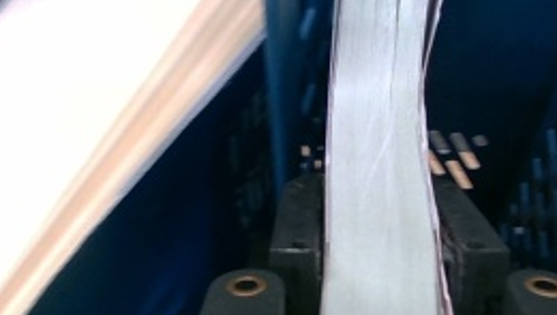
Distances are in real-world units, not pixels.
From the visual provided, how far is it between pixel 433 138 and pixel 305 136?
14.4cm

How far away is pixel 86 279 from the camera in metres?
0.09

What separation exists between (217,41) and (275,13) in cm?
2.5

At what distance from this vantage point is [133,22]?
4.54 inches

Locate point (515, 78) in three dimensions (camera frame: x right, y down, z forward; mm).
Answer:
(96, -32, 181)

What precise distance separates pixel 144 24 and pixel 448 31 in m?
0.12

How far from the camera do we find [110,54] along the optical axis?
0.11 m

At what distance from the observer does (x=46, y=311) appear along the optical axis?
7.8 cm

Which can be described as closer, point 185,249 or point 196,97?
point 196,97

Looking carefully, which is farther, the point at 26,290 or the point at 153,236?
the point at 153,236

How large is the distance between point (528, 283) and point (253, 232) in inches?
4.56

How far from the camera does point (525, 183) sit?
19.6 cm

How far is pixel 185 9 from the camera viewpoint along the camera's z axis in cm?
11.6

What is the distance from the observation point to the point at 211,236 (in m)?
0.14

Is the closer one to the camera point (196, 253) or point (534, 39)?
point (196, 253)

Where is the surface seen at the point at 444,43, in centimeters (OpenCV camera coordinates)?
(6.6, -4.5, 18.0)

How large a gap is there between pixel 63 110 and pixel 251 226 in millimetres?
83

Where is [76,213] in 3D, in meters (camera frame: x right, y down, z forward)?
(-0.035, 0.010, 0.084)

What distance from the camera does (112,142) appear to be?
0.09 m

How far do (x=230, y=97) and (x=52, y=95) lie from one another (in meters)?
0.04

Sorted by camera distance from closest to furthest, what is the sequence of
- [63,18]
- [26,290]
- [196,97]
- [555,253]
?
[26,290] < [196,97] < [63,18] < [555,253]

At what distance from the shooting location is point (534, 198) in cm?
17.9

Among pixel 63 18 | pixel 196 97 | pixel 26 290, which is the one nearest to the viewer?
pixel 26 290
